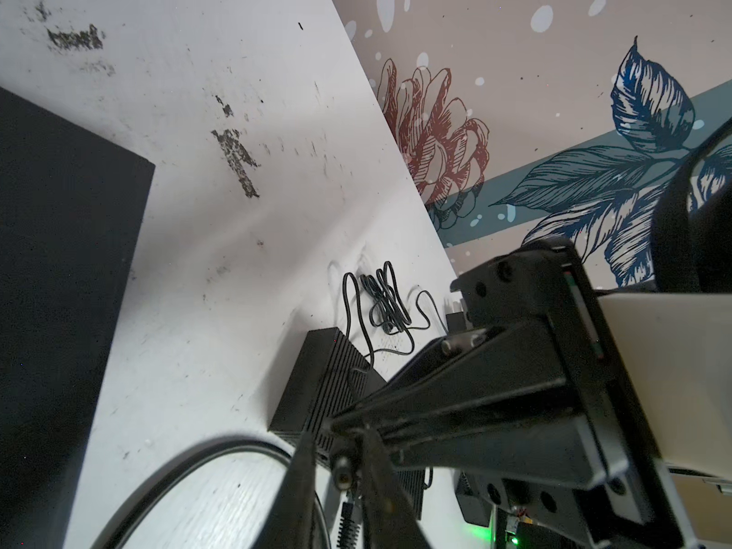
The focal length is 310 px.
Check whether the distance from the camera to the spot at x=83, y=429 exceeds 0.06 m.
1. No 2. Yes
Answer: 2
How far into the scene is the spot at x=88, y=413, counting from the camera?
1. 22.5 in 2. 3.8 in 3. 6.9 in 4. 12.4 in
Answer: 2
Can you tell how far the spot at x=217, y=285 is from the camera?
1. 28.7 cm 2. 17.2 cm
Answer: 2
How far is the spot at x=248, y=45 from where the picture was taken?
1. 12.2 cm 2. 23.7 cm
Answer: 2
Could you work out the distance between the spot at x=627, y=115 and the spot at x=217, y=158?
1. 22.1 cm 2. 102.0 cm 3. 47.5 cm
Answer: 3
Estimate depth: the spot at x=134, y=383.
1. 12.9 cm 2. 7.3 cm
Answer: 1
